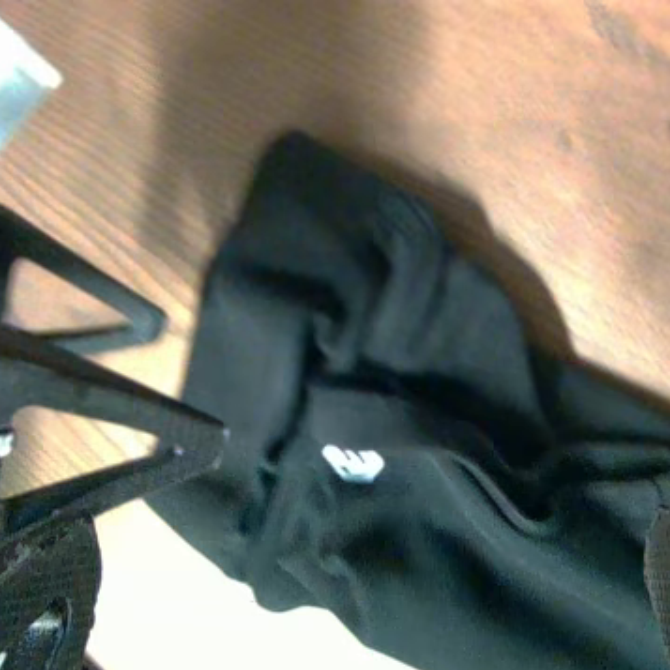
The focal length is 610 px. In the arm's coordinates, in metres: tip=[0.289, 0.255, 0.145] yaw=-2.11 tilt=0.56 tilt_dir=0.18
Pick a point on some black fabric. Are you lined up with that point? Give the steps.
Black fabric: at (472, 556)
Going straight down, the gripper lands at: (516, 422)
Offset right in the image ~ -0.015 m
Offset up in the image ~ -0.051 m
Image right, in the arm's axes = (cos(yaw), sin(yaw)) = (cos(-2.11), sin(-2.11)) = (-0.513, -0.858)
Image up, in the arm's axes = (-sin(yaw), cos(yaw)) = (0.858, -0.513)
Move = offset right * image right + offset up * image up = -0.015 * (-0.513, -0.858) + (-0.051) * (0.858, -0.513) = (-0.036, 0.039) m
New position = tip + move = (0.289, 0.255) + (-0.036, 0.039) = (0.253, 0.294) m
Length of the move = sqrt((-0.036)**2 + 0.039**2) = 0.053 m
Lined up (within 0.02 m)? 0.053 >= 0.02, so no
